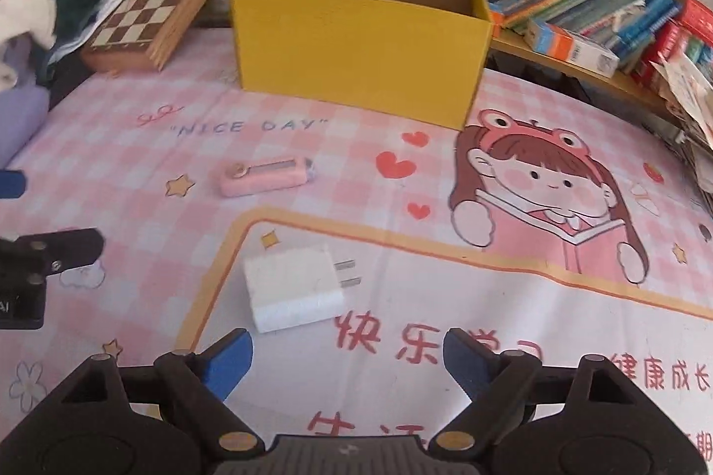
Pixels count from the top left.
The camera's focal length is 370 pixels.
[request] Is the white charger more than 0.03 meters wide, edge to edge? True or false?
[reply] true
[request] Tell me the distance between the white charger at (296, 286) and the cardboard box at (401, 43). [m] Digits only.
[reply] 0.227
[request] What's the distance from my viewpoint to the white charger (m)? Digits only.
[reply] 0.199
